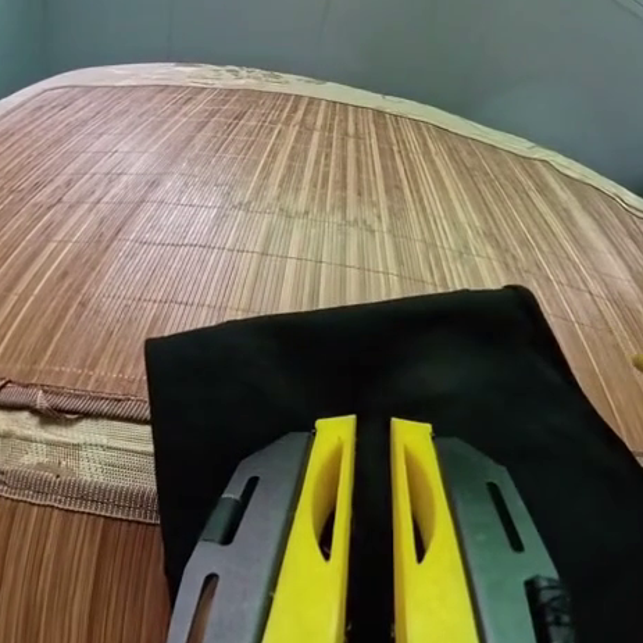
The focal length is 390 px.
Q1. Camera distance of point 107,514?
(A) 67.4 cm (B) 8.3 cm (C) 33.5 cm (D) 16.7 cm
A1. D

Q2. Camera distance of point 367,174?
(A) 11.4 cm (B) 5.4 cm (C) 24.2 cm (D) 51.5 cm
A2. D

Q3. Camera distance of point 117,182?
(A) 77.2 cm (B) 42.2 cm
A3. B

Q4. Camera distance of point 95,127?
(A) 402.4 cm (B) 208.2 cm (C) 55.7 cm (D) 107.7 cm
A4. C

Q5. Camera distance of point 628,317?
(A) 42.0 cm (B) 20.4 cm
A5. A

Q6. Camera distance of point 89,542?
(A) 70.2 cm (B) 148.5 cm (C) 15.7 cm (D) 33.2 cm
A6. C

